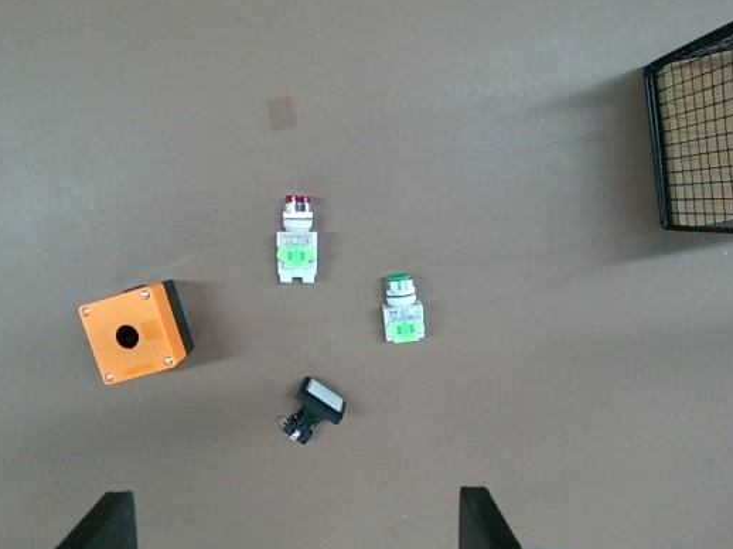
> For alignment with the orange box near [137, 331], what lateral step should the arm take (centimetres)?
16.8cm left.
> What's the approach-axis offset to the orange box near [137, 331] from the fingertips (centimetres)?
33.0cm.
